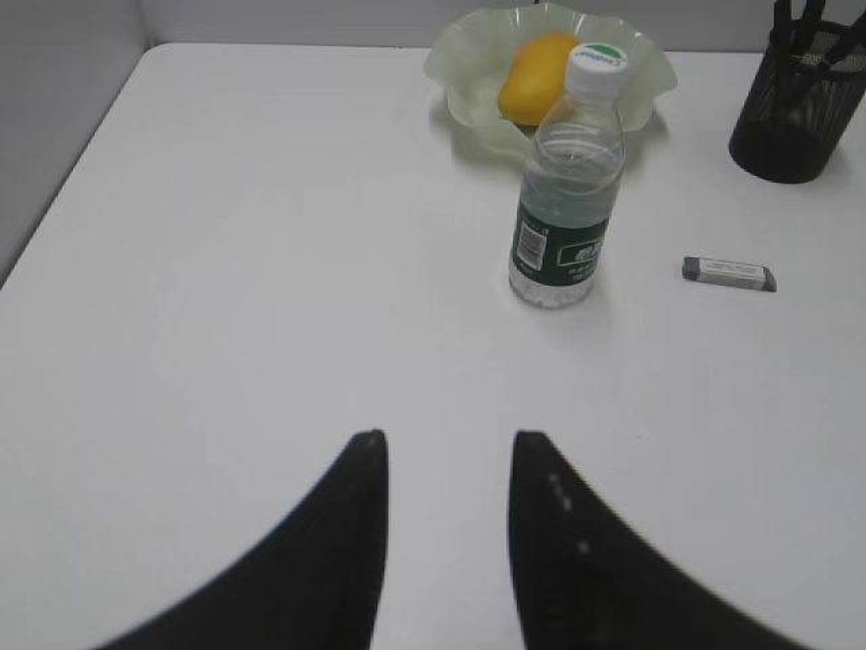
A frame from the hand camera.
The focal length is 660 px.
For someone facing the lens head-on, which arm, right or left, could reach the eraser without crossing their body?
left

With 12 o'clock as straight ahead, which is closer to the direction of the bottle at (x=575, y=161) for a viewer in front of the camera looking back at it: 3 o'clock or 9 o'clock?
9 o'clock

